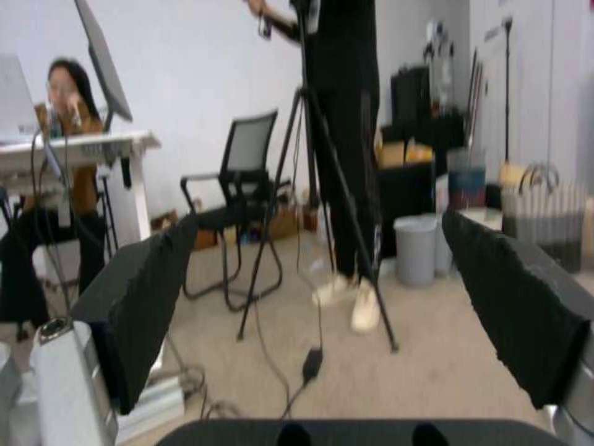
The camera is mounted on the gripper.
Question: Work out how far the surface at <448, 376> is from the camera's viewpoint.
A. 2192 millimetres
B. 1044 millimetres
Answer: B

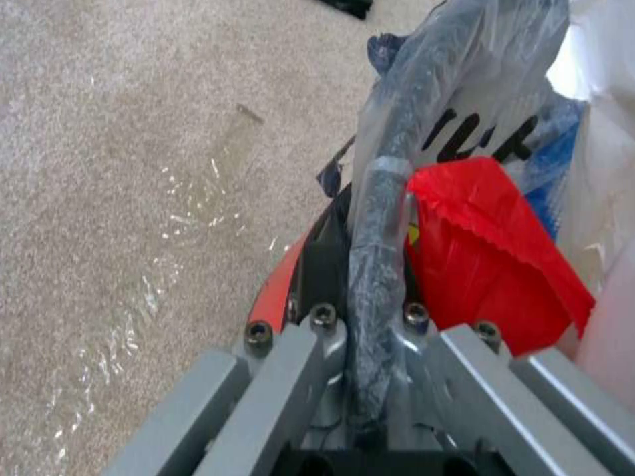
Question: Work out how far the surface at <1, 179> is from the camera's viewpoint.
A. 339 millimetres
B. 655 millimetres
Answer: A

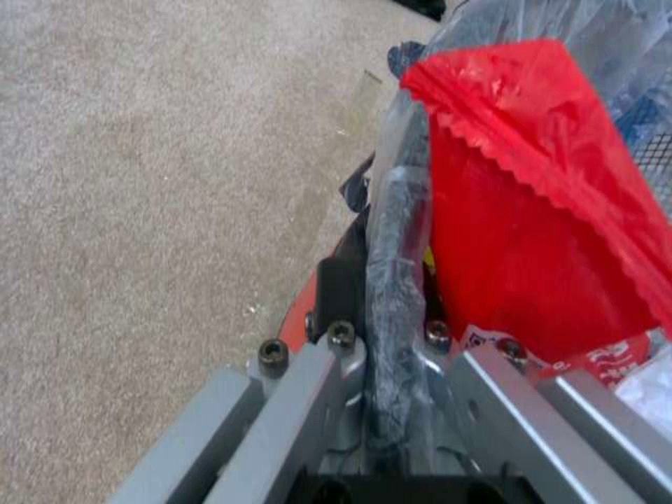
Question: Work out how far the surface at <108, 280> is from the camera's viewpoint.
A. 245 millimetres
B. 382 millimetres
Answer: B

